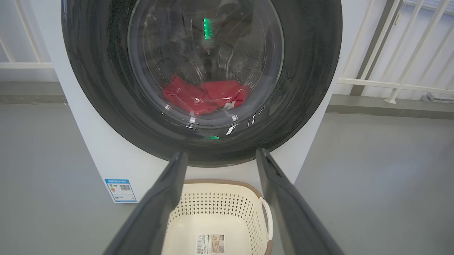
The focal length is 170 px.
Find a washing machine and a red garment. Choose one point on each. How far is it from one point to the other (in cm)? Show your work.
Washing machine: pixel (197, 77), depth ≈ 44.3 cm
Red garment: pixel (224, 94), depth ≈ 46.0 cm
Gap across the image ≈ 8.0 cm
Depth gap = 46.0 − 44.3 = 1.7 cm
Total distance = √(gap across the image² + depth gap²) = √(8.0² + 1.7²) = 8.2 cm
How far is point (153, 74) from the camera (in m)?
0.402
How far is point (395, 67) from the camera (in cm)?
118.9
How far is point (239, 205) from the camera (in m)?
0.516
